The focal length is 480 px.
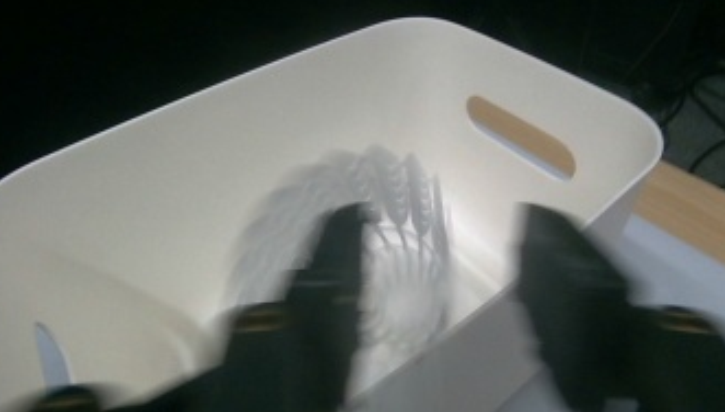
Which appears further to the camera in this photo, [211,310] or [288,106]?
[211,310]

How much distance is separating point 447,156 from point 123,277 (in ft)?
0.70

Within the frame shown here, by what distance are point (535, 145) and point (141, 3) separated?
33.64 inches

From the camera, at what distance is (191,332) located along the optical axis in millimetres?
312

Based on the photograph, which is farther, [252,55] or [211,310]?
[252,55]

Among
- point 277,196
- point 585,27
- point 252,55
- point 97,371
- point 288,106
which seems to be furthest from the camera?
point 585,27

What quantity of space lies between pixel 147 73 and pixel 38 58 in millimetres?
186

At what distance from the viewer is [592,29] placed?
1.30m

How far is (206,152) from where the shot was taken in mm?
268

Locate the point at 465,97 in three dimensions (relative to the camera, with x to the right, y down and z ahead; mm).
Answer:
(64, -67, 295)

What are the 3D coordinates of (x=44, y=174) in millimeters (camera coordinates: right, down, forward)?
(-143, -14, 225)

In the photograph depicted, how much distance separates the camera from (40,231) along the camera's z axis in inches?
9.19

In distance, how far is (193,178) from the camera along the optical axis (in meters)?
0.27

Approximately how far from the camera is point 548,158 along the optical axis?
425mm

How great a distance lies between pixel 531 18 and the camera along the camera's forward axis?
1336 millimetres

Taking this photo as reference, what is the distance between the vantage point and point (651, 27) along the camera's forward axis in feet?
3.96

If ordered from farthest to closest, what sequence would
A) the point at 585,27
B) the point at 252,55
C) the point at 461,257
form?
the point at 585,27 → the point at 252,55 → the point at 461,257

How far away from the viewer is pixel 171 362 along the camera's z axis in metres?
0.29

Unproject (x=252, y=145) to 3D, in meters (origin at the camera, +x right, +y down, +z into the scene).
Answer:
(-0.063, -0.035, 0.282)

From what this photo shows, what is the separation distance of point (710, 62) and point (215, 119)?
175.2 centimetres

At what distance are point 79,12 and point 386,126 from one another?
0.84m

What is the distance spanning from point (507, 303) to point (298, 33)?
114.7 centimetres

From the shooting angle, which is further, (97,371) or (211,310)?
(211,310)
